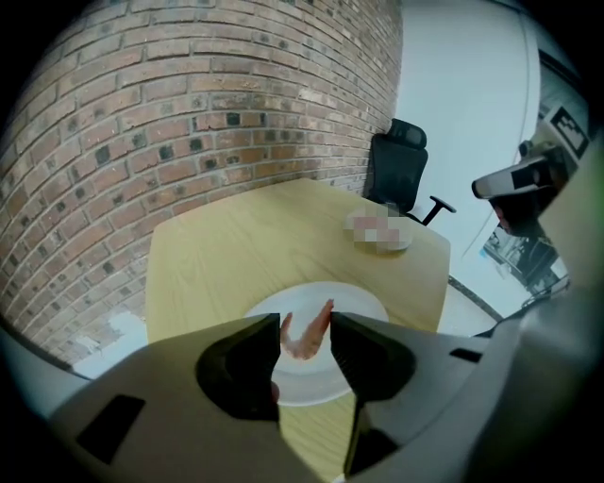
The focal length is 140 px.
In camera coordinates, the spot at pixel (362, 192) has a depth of 115.1 centimetres.
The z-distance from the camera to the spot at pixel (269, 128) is 41.0 centimetres.
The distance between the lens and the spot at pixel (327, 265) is 22.7 centimetres.
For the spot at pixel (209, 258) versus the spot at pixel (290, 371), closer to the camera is the spot at pixel (290, 371).
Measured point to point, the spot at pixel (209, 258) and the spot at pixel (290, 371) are 22.1 centimetres apart.
